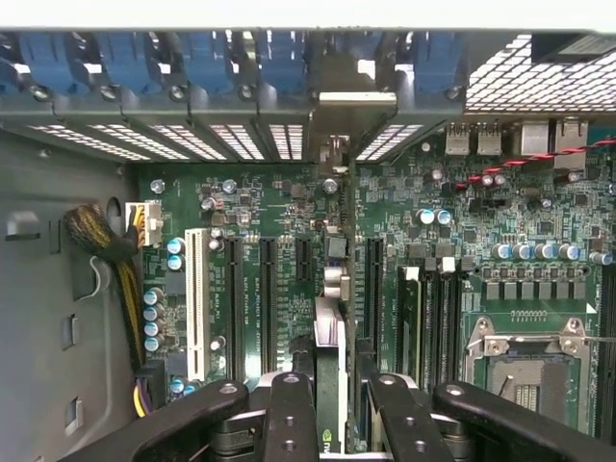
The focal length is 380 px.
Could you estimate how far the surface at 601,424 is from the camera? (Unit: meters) The surface at 601,424 sits about 0.230 meters away.
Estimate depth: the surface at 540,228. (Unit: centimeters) It's roughly 22.3 centimeters from the lens.
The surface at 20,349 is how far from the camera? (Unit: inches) It's roughly 5.4 inches from the lens.
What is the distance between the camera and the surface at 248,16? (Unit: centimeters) Around 7.0 centimeters.
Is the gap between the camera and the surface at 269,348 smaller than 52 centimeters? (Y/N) Y.
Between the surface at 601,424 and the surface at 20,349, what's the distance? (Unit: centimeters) They're about 30.9 centimeters apart.
